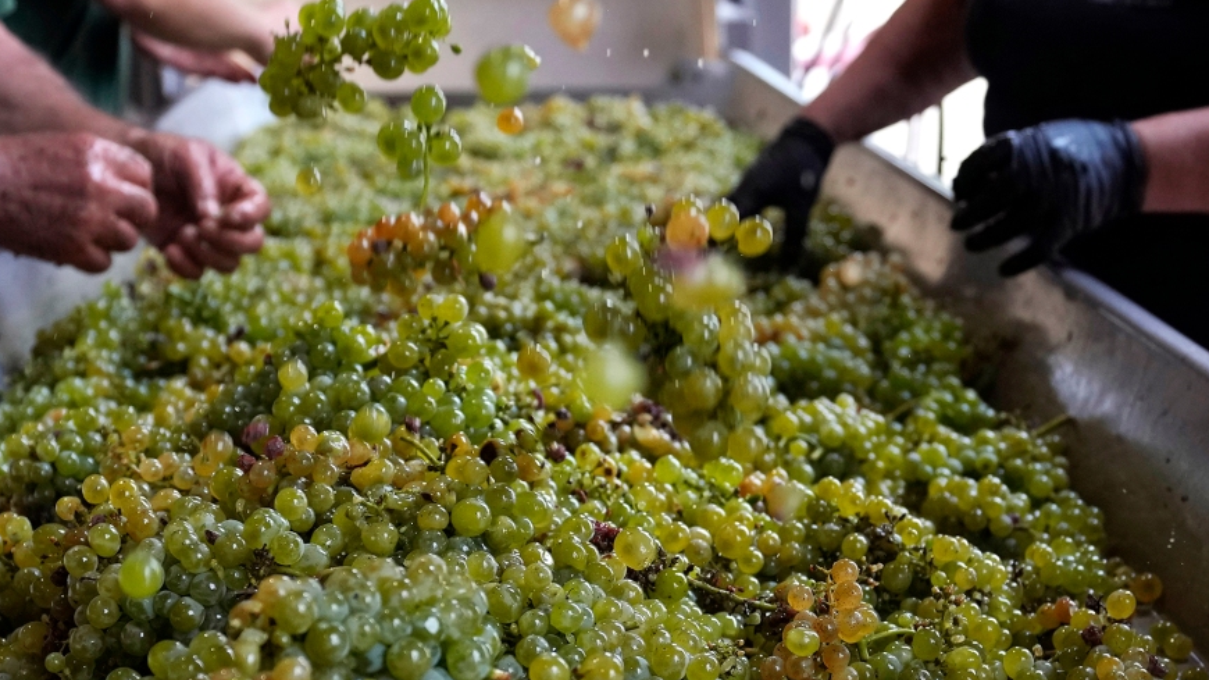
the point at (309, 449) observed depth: 0.75 metres
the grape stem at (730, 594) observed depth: 0.78 metres
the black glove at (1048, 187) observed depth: 1.07 metres
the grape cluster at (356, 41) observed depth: 0.79 metres
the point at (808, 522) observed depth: 0.86 metres
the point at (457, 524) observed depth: 0.72 metres
